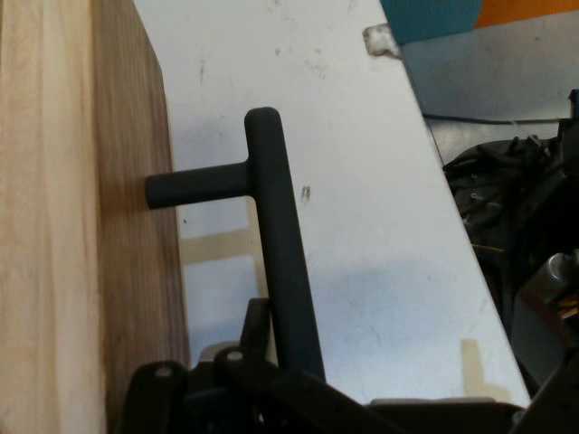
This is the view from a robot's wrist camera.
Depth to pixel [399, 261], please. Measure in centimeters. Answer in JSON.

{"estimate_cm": 26.1}

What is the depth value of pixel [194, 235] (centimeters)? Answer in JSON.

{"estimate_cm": 27.4}

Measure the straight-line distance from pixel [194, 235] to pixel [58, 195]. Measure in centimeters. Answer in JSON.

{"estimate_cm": 13.7}

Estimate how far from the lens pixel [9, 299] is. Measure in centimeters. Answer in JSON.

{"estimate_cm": 12.9}

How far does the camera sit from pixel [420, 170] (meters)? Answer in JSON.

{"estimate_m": 0.278}

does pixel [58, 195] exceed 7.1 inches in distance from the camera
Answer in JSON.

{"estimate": false}

